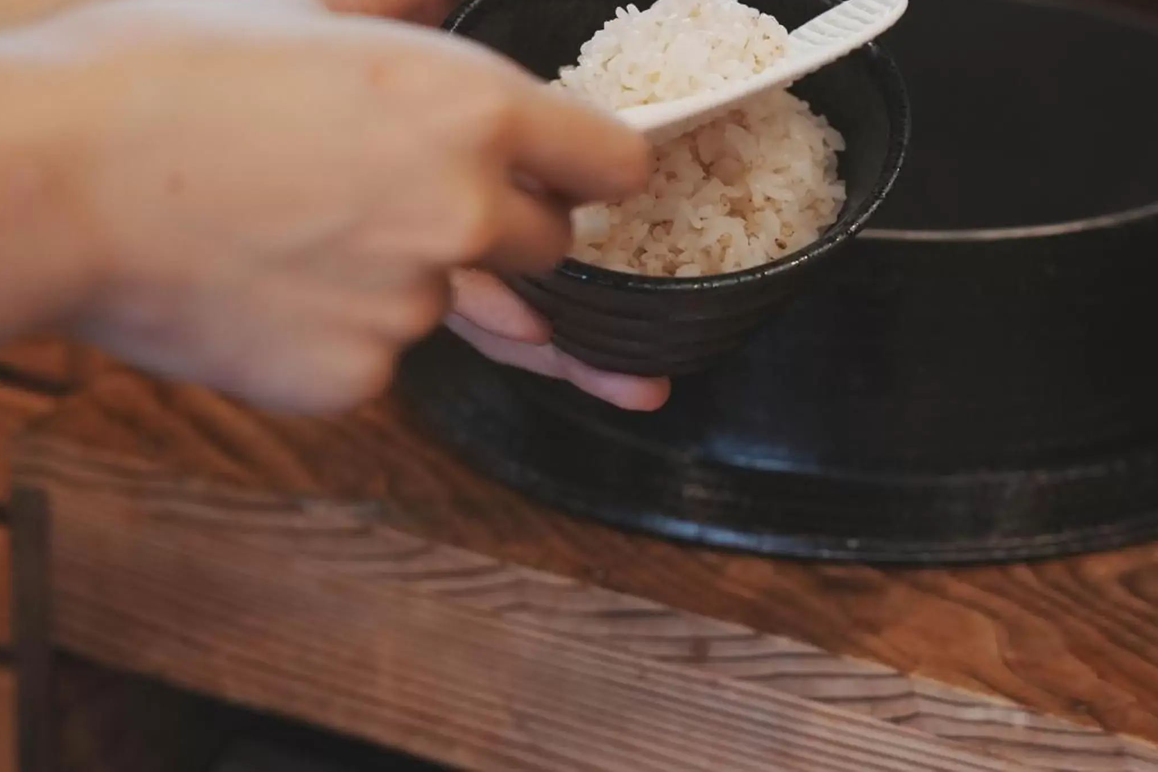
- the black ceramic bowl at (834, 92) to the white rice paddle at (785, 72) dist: 68 millimeters
